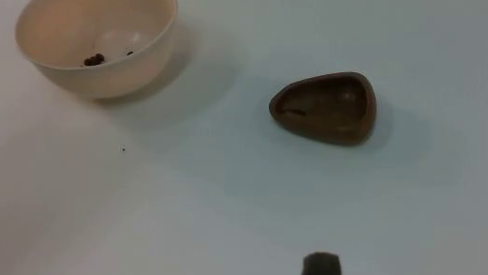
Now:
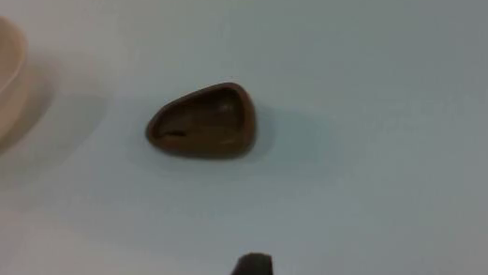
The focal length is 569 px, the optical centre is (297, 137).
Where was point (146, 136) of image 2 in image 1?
[270, 110]
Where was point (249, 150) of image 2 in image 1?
[365, 141]
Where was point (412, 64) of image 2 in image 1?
out of view
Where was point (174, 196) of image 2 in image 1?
[286, 171]
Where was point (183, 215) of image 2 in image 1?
[291, 191]
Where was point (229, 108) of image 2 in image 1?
[351, 97]
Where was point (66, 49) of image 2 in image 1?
[210, 17]
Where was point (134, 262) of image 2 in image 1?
[240, 225]
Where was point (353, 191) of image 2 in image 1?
[464, 202]
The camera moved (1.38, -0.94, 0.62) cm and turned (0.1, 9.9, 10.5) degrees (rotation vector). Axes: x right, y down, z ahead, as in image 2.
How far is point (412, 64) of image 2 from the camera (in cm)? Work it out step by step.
In image 1: out of view, so can't triangulate
Estimated depth ≈ 55.8 cm
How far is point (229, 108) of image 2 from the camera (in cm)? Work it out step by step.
In image 1: (351, 97)
Lens distortion: small
Without the rotation = (351, 97) rotated by (-0.1, -9.9, -10.5) degrees = (245, 98)
Shift in x = 245 − 229 = 16 px
Pixels from centre = 245 − 297 = -52 px
Depth = (focal length × move right − pixels from centre × move ahead) ÷ shift = (569 × 1.38 − (-52) × 0.62) ÷ 16 = (785.22 − (-32.24)) ÷ 16 = 817.46 ÷ 16 = 51.1 cm
